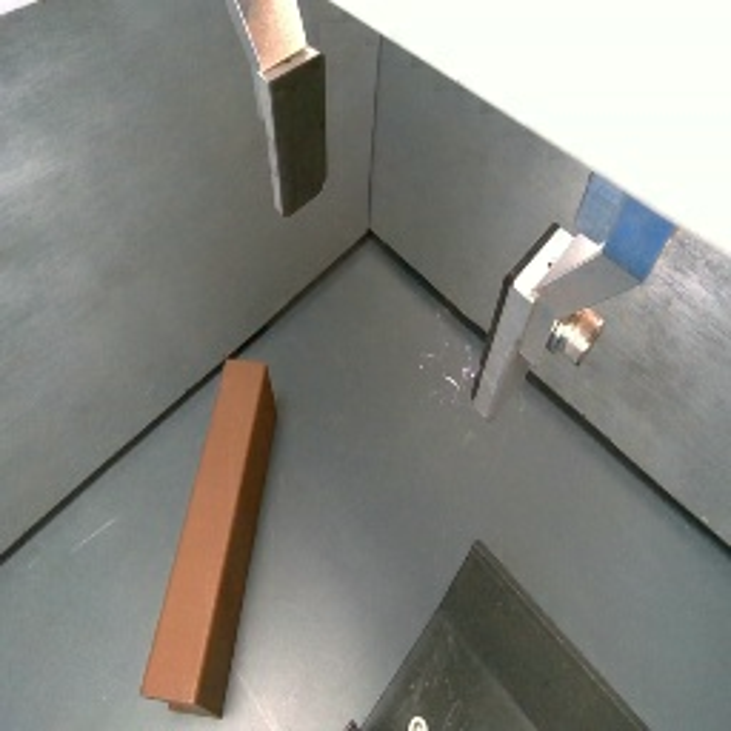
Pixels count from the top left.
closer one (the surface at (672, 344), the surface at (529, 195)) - The surface at (672, 344).
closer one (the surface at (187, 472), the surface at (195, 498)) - The surface at (195, 498).
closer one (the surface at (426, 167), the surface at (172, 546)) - The surface at (172, 546).
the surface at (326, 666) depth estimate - 25.5 centimeters.
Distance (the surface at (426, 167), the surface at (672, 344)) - 20.8 centimeters.
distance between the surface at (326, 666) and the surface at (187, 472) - 13.7 centimeters.
